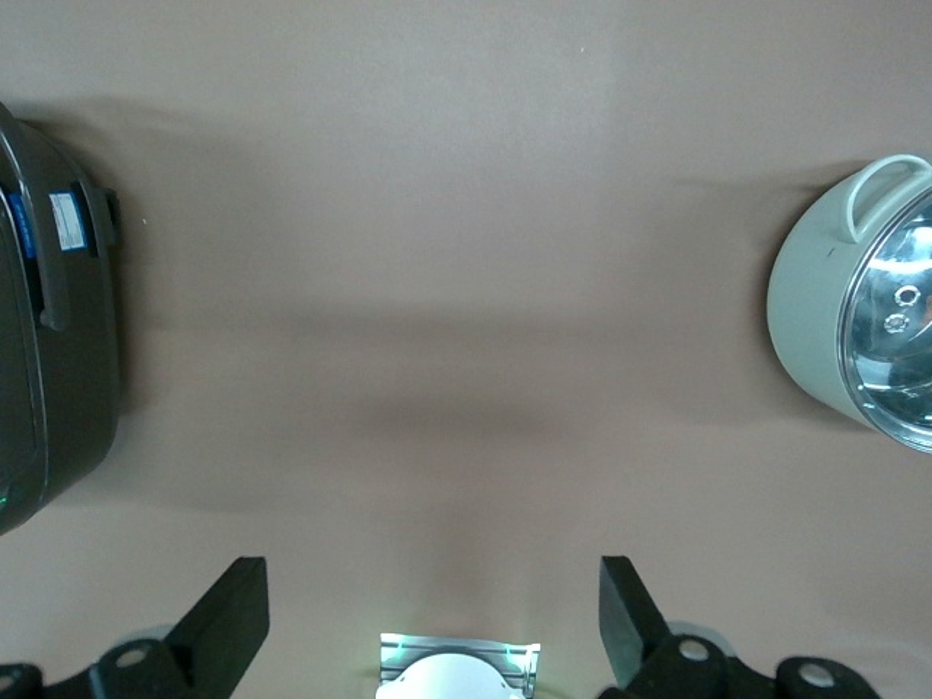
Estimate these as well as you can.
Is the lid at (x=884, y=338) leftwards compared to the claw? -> Nope
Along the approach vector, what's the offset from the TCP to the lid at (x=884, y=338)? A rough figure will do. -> Around 11 inches to go.
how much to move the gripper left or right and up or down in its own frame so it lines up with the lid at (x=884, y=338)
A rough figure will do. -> It's 13 inches right and 2 inches up.
